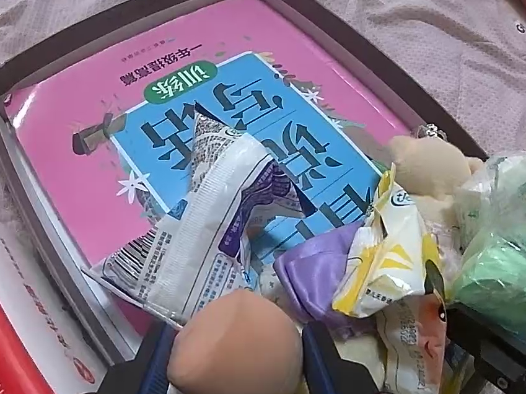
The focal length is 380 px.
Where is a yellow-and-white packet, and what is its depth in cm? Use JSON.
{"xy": [387, 268], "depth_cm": 12.4}
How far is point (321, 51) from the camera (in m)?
0.25
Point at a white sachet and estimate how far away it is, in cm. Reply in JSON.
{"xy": [207, 231], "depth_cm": 14.0}
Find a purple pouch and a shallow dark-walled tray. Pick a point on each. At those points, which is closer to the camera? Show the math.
Purple pouch: at (313, 268), depth ≈ 13.9 cm
Shallow dark-walled tray: at (127, 8), depth ≈ 22.0 cm
Comparison: 13.9 < 22.0
Closer: purple pouch
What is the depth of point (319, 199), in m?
0.20
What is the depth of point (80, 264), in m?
0.18
